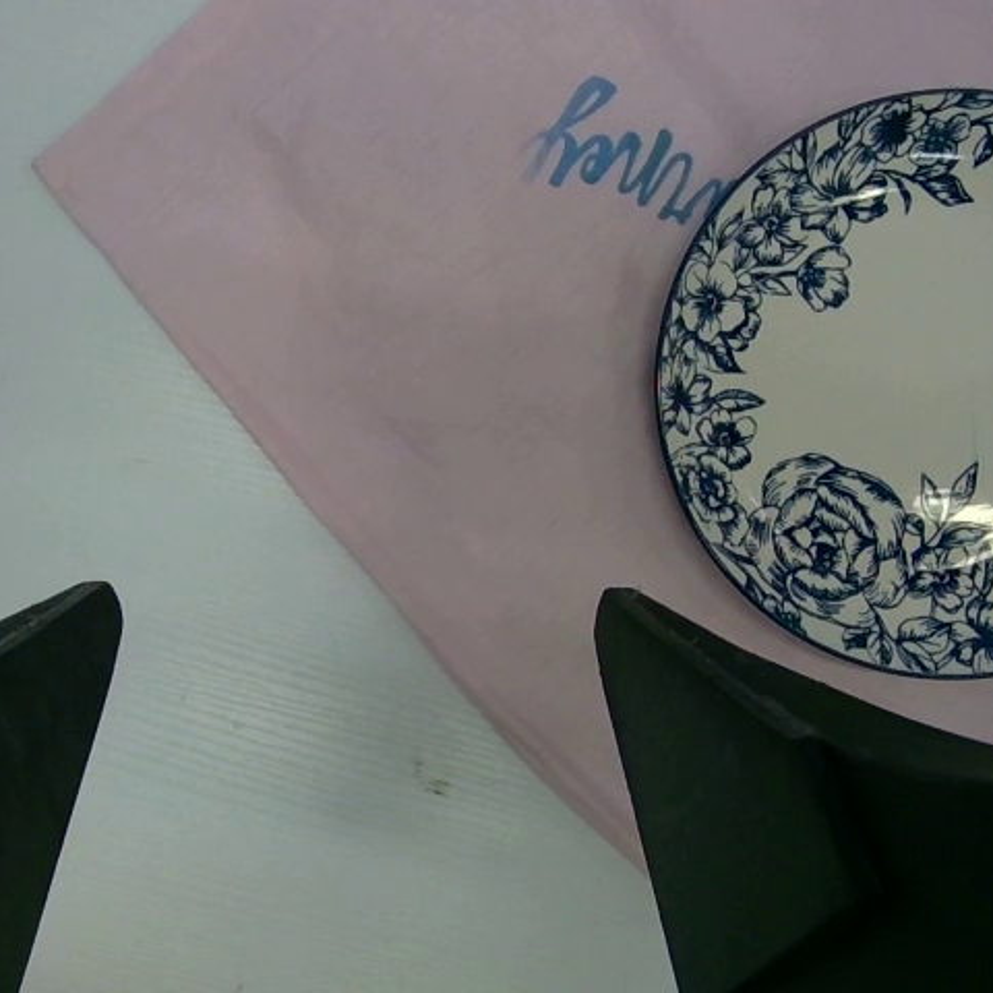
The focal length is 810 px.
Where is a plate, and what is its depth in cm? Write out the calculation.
Location: (857, 350)
Edges: (856, 108), (856, 660)
Size in the image = 660 - 108 = 552 px
Physical size: about 20.4 cm
Distance from the camera = focal length * physical size / size in the image = 810 * 20.4 / 552 = 29.9 cm
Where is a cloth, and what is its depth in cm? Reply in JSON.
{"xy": [334, 191], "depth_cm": 32.1}
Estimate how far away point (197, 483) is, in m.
0.326
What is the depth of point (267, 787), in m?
0.325
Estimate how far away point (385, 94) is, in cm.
32.0
